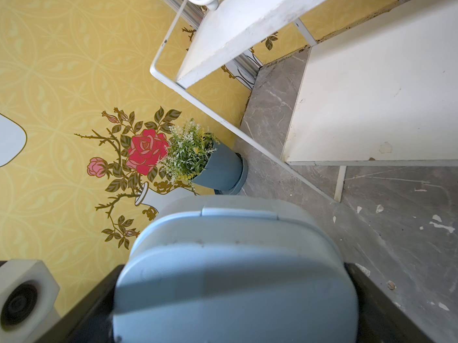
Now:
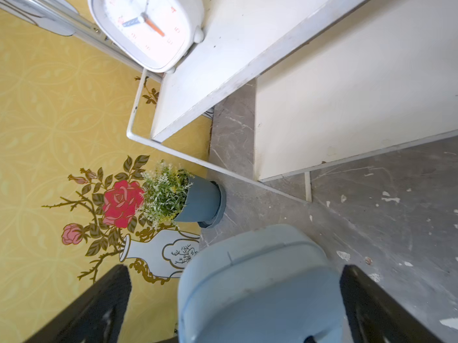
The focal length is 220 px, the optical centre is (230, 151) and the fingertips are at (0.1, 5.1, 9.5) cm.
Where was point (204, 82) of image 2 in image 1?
[247, 13]
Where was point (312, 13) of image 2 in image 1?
out of view
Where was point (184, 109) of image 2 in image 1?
[216, 47]
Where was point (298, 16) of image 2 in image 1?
out of view
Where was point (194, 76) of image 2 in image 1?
[237, 8]
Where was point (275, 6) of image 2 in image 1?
out of view
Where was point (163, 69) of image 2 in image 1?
[205, 1]
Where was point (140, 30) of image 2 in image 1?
out of view
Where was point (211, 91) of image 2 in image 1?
[253, 22]
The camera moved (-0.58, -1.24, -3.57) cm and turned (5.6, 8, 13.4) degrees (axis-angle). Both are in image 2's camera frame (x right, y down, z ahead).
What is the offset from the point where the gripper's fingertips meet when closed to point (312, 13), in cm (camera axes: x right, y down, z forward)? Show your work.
In image 1: out of view, so can't triangulate
Depth by eye ≈ 11.1 cm
Right of the camera ≈ 4.1 cm
Down from the camera ≈ -6.5 cm
From the fingertips = (right, down, depth) − fingertips = (4.1, -6.5, 11.1) − (0.1, 5.1, 9.5) = (4.0, -11.6, 1.6) cm
Between the fingers? no
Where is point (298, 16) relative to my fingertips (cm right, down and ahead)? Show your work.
In image 1: out of view, so can't triangulate
Depth by eye ≈ 11.9 cm
Right of the camera ≈ 3.7 cm
Down from the camera ≈ -6.9 cm
From the fingertips = (right, down, depth) − fingertips = (3.7, -6.9, 11.9) − (0.1, 5.1, 9.5) = (3.6, -12.0, 2.4) cm
Between the fingers? no
